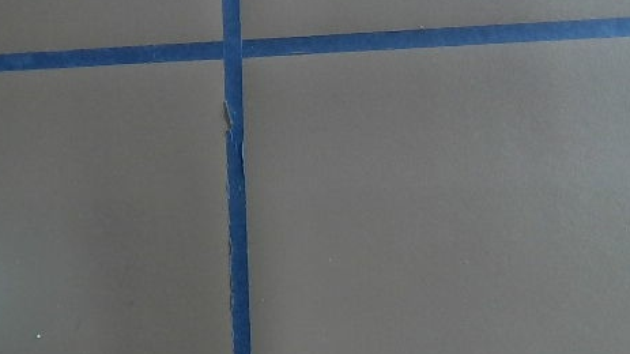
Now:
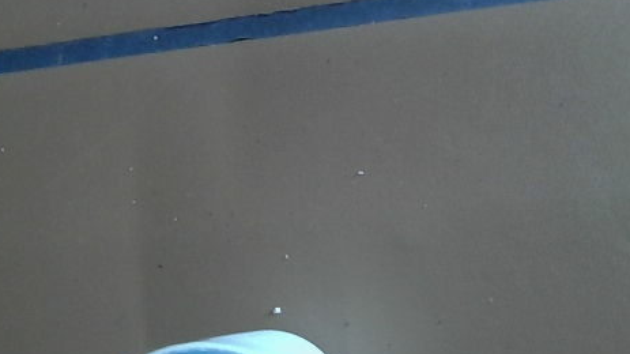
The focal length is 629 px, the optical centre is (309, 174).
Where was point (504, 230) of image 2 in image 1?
[30, 217]
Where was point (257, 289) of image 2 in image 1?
out of view
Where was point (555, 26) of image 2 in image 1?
[71, 86]
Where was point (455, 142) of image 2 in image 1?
[4, 158]
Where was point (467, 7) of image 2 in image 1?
[18, 69]
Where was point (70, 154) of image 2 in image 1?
out of view
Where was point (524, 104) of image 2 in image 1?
[48, 136]
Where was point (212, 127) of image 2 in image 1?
out of view
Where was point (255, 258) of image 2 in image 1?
out of view
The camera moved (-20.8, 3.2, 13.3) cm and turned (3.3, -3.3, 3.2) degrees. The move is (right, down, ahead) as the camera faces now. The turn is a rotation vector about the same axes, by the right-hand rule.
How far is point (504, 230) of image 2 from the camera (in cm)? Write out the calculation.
In image 1: (30, 217)
Lens distortion: small
Corrected for the turn = (30, 217) rotated by (-3.3, 3.3, -3.2) degrees = (74, 266)
Disparity in x = 74 - 504 = -430 px
Pixels from centre = 74 - 309 = -235 px
Depth = (focal length · move right - pixels from centre · move ahead) / disparity = (629 · (-20.8) - (-235) · 13.3) / (-430) = (-13083.2 - (-3125.5)) / (-430) = -9957.7 / (-430) = 23.2 cm
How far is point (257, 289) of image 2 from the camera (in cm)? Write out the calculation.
In image 1: out of view, so can't triangulate
Estimated depth ≈ 24.2 cm
